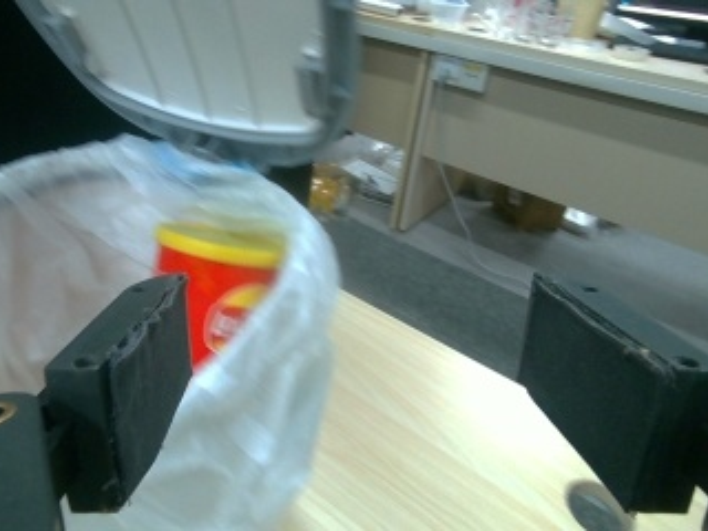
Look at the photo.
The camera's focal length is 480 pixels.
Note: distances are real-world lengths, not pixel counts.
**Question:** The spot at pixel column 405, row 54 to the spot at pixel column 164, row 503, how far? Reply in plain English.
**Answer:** Around 5.1 feet.

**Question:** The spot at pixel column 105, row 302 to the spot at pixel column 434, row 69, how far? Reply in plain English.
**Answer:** Around 4.5 feet.

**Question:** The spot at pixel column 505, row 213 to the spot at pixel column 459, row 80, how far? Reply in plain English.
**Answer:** Around 2.3 feet.

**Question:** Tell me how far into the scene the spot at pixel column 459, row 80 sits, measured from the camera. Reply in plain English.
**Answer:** I'd estimate 4.8 feet.

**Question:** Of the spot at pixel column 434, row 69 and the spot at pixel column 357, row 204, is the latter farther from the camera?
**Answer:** yes

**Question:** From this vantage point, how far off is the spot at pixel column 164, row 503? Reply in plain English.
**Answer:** The spot at pixel column 164, row 503 sits about 0.5 feet away.

